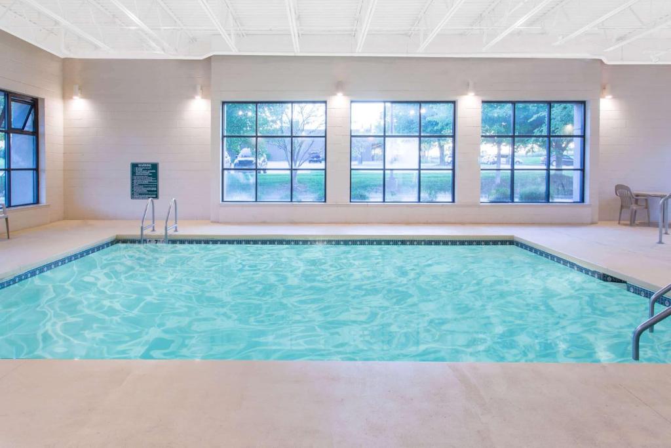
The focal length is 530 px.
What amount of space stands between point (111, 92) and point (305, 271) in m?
6.08

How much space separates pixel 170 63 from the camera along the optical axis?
9992 millimetres

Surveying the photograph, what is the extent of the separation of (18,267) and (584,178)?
9.41 metres

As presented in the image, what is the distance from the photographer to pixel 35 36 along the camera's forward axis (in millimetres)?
8578

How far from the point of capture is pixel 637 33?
9.33 meters

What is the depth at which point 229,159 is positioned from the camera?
10.1 m

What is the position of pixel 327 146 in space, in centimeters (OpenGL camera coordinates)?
(-14, 146, -990)

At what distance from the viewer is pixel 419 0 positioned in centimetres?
767

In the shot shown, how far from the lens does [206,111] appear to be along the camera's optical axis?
33.0 feet

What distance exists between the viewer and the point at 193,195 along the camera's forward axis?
33.4 feet

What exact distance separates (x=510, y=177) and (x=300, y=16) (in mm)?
4944

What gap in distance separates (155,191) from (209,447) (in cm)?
887

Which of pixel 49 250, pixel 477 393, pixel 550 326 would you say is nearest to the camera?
pixel 477 393

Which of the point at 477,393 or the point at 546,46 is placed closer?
the point at 477,393

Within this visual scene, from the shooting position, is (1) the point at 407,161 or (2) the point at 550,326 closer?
(2) the point at 550,326

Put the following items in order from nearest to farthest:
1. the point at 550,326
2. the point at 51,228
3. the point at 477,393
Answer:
the point at 477,393, the point at 550,326, the point at 51,228

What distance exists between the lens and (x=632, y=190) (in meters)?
10.3

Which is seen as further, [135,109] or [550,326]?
[135,109]

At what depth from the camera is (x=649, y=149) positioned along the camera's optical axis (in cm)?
1017

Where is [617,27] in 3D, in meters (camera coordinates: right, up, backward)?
(4.32, 3.00, -8.05)

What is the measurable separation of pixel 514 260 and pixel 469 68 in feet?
14.2

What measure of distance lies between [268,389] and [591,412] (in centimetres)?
144

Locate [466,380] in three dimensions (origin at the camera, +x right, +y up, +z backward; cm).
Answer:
(65, -78, -261)
